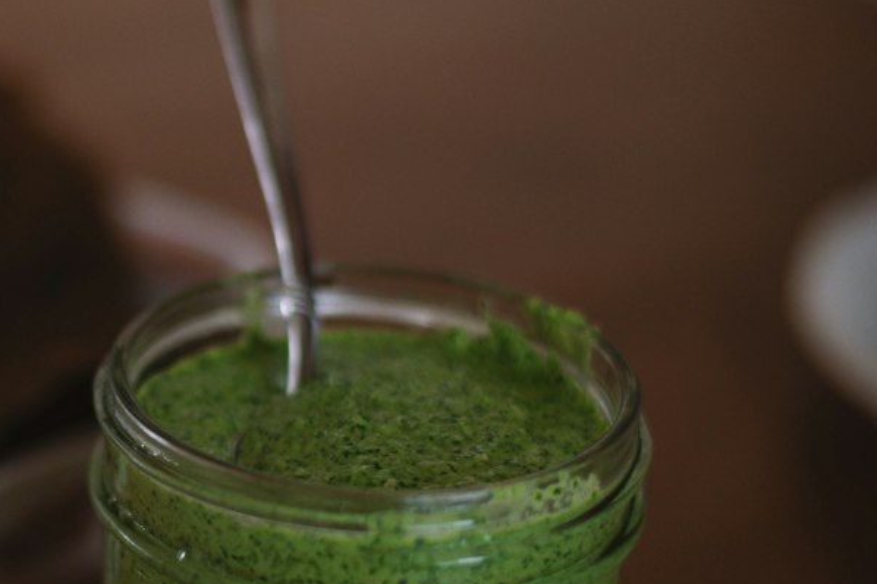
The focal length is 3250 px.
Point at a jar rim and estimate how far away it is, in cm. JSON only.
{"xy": [389, 310], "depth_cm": 50.8}
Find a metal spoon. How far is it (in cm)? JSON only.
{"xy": [261, 110], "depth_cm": 52.8}
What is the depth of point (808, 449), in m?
0.672
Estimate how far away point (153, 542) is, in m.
0.466
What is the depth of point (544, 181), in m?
0.793
